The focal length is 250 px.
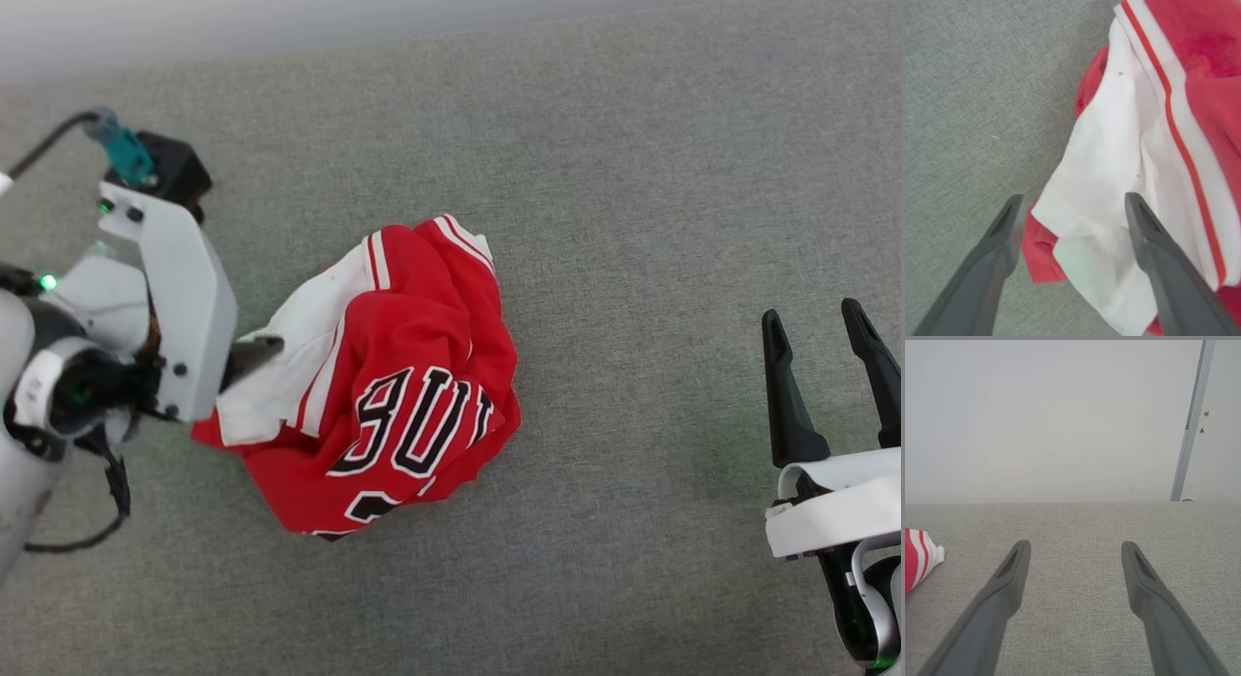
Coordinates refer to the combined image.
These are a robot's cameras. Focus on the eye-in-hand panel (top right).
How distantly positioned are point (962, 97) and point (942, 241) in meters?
0.085

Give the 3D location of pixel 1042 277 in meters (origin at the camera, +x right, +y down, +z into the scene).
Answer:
(-0.018, 0.065, 0.150)

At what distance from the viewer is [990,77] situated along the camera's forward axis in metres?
0.144

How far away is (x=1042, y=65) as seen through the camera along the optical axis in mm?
148

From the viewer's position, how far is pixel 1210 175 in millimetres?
97

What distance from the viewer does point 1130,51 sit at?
12.1 centimetres

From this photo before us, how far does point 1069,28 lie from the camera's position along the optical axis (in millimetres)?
149

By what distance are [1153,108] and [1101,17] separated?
7.9 centimetres

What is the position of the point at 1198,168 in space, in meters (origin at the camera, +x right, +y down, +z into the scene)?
(0.052, 0.000, 0.100)

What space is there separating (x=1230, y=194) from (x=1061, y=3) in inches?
5.63

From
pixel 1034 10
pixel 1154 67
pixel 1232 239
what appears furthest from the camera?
pixel 1034 10

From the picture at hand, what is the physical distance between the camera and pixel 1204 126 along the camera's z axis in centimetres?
9.9

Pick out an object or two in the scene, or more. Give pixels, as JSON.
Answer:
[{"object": "white sleeve", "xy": [1111, 151]}]

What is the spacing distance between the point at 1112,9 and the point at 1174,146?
105 mm

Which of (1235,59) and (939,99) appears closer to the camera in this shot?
(1235,59)

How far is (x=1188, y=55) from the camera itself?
4.42 inches

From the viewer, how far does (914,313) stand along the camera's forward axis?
0.490ft

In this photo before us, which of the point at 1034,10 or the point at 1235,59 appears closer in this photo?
the point at 1235,59
